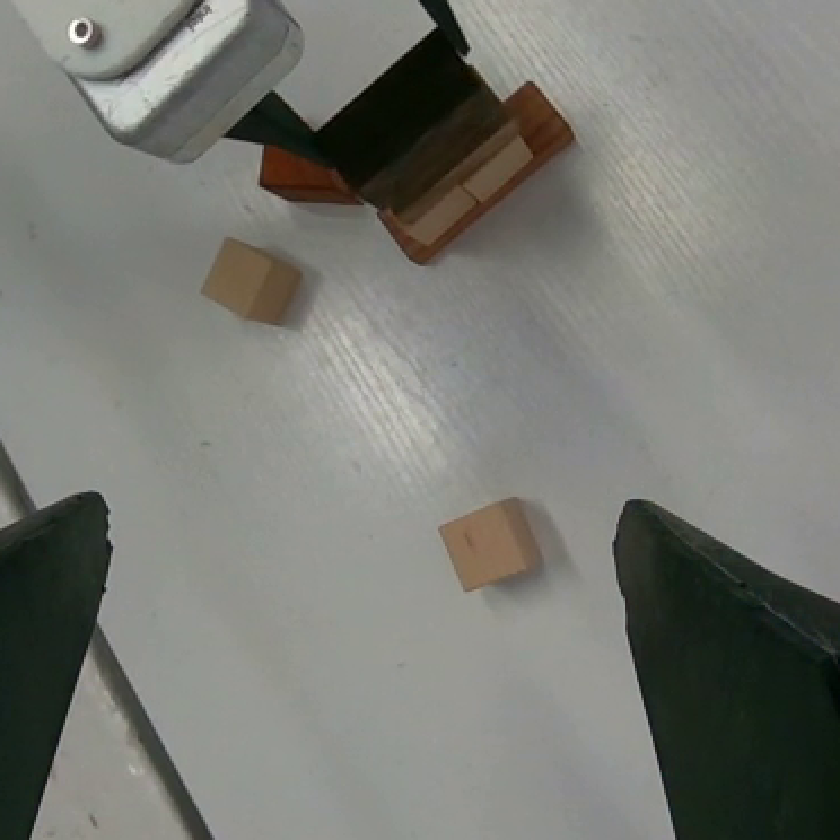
A gripper closing on the tan cube at <249, 281> needs an opening of about 1.6 in.
